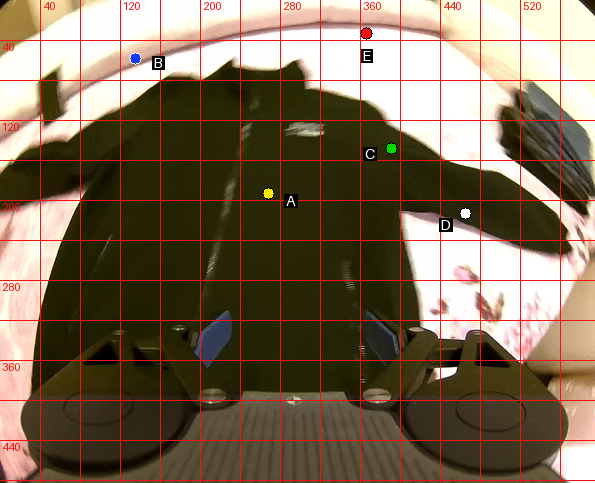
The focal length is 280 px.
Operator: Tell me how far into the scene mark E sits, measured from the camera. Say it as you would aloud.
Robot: Sixty-four centimetres
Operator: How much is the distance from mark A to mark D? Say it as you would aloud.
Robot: Twenty-nine centimetres
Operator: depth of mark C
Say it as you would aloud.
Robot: Thirty-eight centimetres
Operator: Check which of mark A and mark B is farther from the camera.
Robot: Mark B
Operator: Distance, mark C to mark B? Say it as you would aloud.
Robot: Sixty-three centimetres
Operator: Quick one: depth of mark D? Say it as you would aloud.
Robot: Thirty-six centimetres
